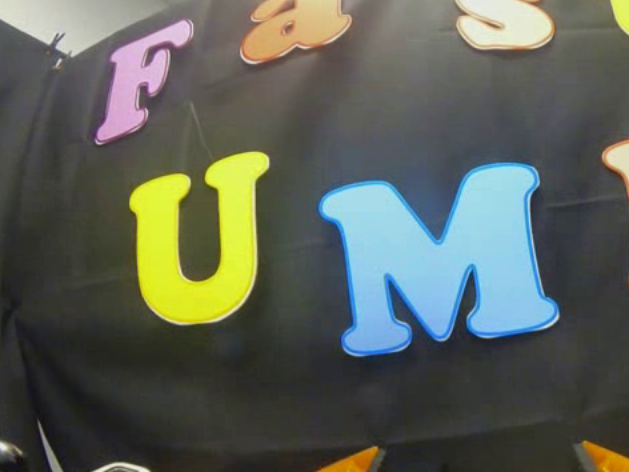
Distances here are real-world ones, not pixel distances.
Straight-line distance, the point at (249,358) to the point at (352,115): forty-nine centimetres.
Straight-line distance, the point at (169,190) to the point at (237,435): fifty-one centimetres.
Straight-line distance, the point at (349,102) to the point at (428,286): thirty-eight centimetres.
